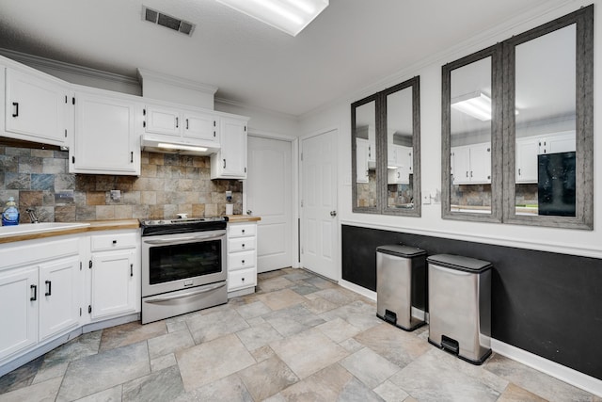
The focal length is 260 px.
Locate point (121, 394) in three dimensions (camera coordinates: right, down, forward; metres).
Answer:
(-1.12, 1.21, 1.64)

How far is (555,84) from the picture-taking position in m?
1.86

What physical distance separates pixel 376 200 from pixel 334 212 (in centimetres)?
76

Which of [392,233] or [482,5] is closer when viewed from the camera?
[482,5]

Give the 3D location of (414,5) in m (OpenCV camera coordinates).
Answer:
(0.82, -1.41, 1.88)

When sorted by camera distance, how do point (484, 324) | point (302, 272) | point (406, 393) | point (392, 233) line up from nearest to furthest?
point (406, 393) → point (484, 324) → point (392, 233) → point (302, 272)

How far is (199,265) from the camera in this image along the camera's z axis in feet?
9.57

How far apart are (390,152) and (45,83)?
340 centimetres

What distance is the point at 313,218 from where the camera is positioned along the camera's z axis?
4.17m

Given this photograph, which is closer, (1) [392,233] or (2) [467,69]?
(2) [467,69]

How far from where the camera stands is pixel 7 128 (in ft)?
6.82

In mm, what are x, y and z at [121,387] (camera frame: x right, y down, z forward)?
(-1168, 1214, 1702)

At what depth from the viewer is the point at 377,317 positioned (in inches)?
105

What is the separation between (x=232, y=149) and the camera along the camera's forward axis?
3.42 m

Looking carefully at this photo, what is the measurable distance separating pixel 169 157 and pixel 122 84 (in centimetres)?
94

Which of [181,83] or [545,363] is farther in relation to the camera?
[181,83]

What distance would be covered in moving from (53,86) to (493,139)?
12.7 ft

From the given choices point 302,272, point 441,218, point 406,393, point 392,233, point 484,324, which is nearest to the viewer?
point 406,393

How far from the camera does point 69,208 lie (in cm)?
271

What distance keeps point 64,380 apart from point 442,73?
389 centimetres

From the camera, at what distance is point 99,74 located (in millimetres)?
2877

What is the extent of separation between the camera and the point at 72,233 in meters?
2.21

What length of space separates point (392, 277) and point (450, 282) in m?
0.56
